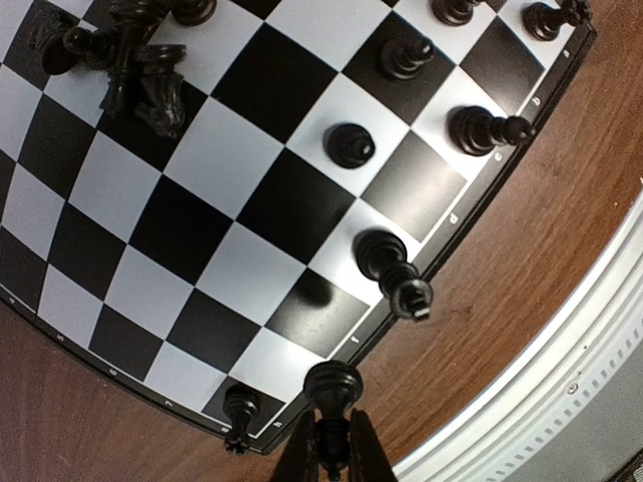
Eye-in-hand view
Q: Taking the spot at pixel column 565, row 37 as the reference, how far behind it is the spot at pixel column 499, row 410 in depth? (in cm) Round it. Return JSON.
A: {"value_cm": 9}
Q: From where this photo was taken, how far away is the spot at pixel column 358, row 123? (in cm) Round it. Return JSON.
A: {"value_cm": 11}
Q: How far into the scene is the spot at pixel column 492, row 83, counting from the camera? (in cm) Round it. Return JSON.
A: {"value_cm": 11}
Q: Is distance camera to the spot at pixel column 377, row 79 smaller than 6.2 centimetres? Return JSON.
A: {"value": false}
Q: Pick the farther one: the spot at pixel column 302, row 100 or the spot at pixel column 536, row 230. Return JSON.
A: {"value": "spot at pixel column 536, row 230"}
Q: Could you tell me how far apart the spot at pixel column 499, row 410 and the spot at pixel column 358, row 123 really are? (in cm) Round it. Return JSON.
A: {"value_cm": 20}
